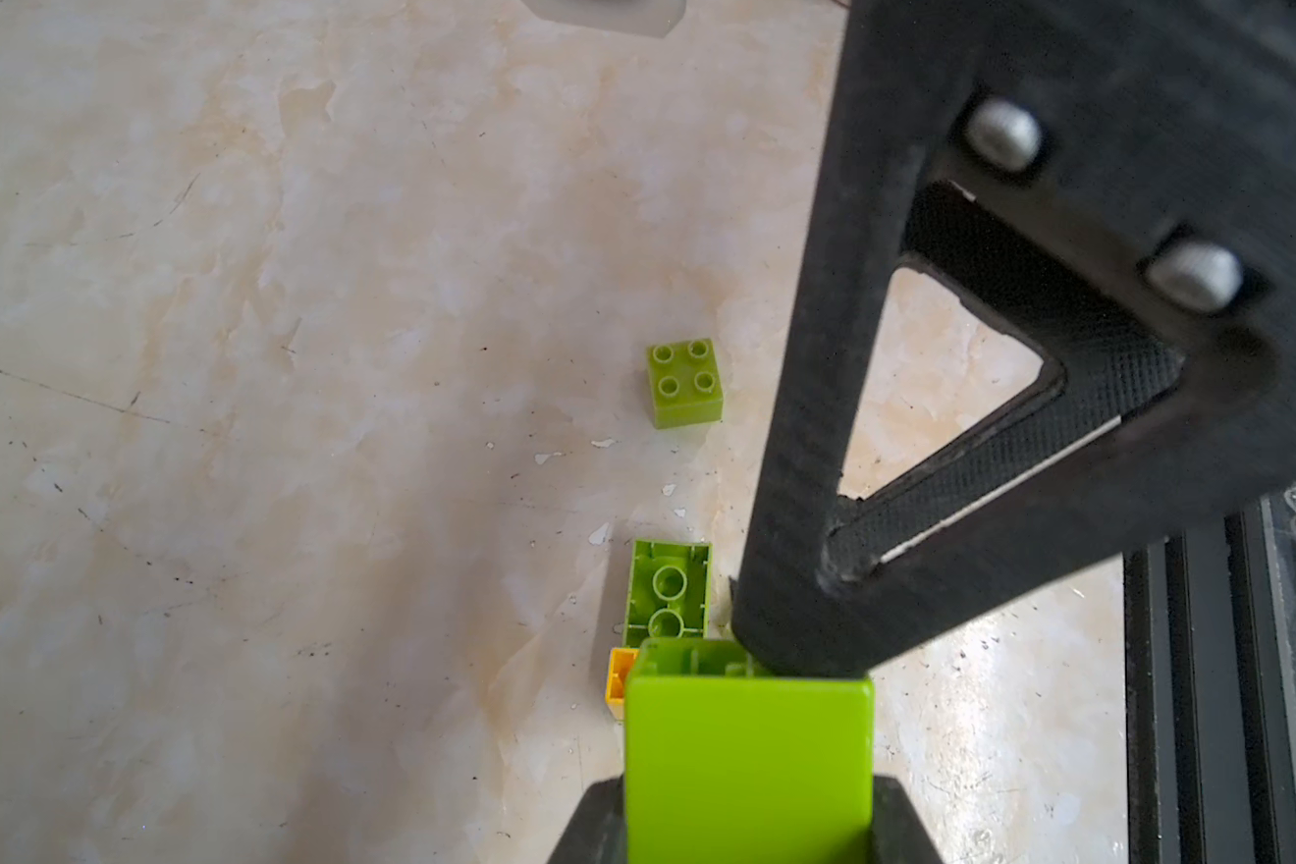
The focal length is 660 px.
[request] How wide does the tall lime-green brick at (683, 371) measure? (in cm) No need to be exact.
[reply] 3 cm.
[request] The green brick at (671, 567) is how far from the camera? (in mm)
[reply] 261 mm.
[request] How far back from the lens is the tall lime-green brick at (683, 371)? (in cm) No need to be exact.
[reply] 30 cm.
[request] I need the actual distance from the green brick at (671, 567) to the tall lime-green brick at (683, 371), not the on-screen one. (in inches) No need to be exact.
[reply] 3 in.
